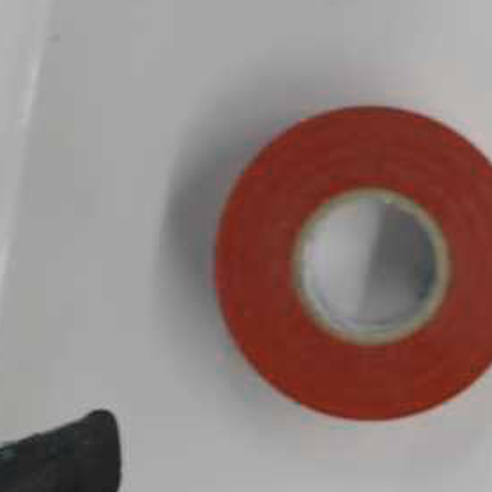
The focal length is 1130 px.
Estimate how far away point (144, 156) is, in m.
0.28
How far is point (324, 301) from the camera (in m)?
0.28
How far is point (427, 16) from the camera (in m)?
0.27
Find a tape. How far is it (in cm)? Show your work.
Pixel: (386, 367)
Edge pixels: (370, 107), (370, 418)
Apparent size = 418 - 107 = 311 px
True size: about 7.0 cm
Depth = focal length * true size / apparent size = 1130 * 7.0 / 311 = 25.4 cm
